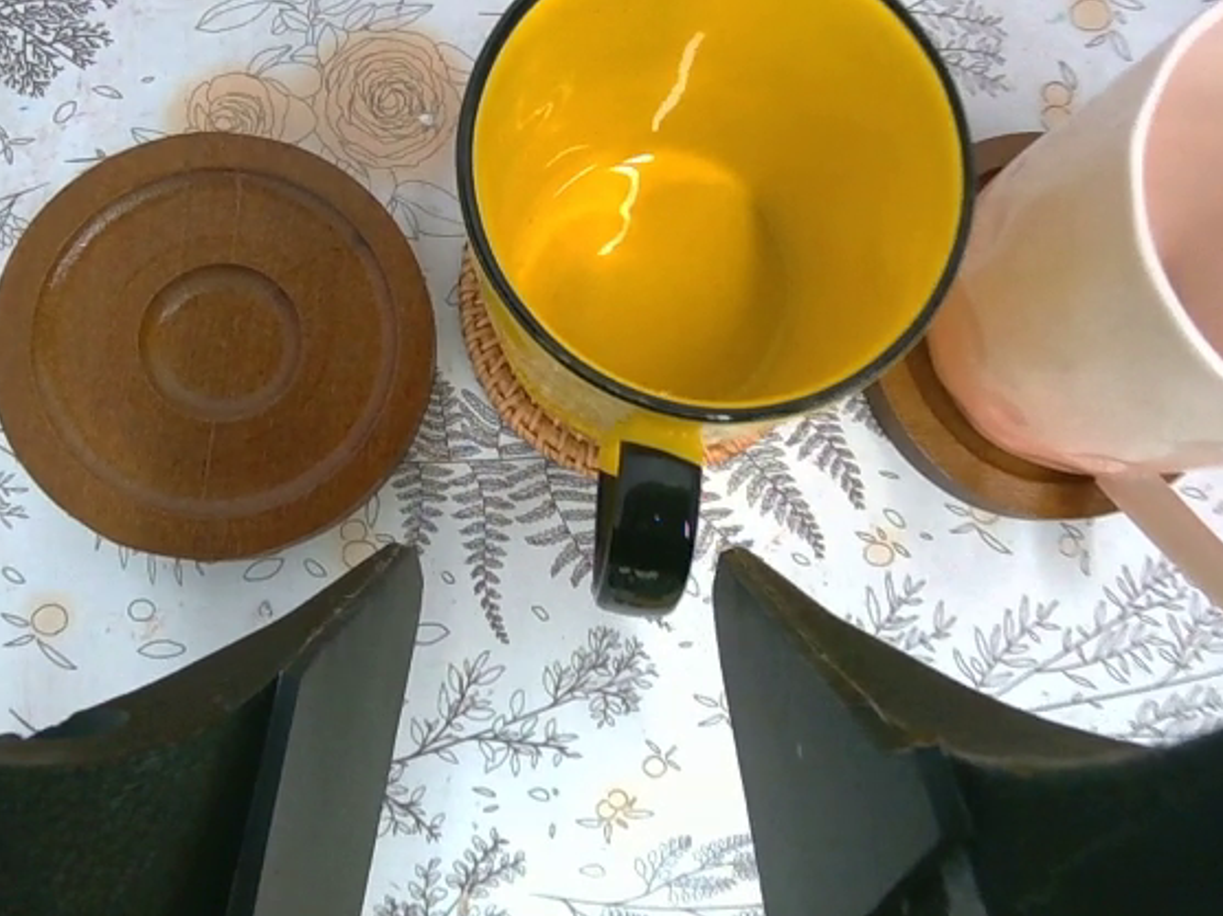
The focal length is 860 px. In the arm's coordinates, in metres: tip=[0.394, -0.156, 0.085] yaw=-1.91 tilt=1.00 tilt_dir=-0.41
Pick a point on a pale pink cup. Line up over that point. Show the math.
Pale pink cup: pixel (1103, 337)
Spot straight below the gripper: (535, 566)
Gap right in the image ≈ 0.101 m
Gap up in the image ≈ 0.043 m
Image right, in the arm's axes = (cos(yaw), sin(yaw)) = (cos(-1.91), sin(-1.91)) = (-0.333, -0.943)
Image up, in the arm's axes = (-sin(yaw), cos(yaw)) = (0.943, -0.333)
Move = gap right · image right + gap up · image up = 0.101 · (-0.333, -0.943) + 0.043 · (0.943, -0.333) = (0.007, -0.110) m
New position = tip + move = (0.394, -0.156) + (0.007, -0.110) = (0.401, -0.266) m
Distance to move = √(0.007² + (-0.110)²) = 0.110 m
Lined up before the move (within 0.02 m)? 0.110 ≥ 0.02, so no
